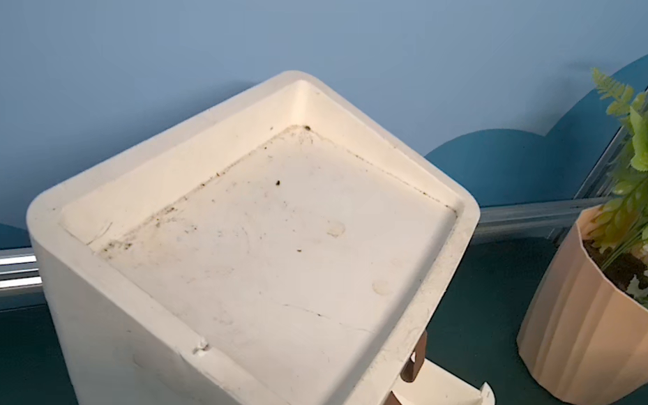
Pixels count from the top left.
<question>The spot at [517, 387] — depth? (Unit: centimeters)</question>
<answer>54.3cm.</answer>
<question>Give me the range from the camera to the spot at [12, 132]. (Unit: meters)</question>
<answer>0.444m.</answer>
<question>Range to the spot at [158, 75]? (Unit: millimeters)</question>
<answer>466mm.</answer>
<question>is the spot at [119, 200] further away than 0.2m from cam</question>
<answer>Yes.</answer>
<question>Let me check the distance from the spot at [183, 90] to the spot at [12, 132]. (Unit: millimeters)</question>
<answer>150mm.</answer>
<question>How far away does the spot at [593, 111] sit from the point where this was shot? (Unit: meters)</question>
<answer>0.758m.</answer>
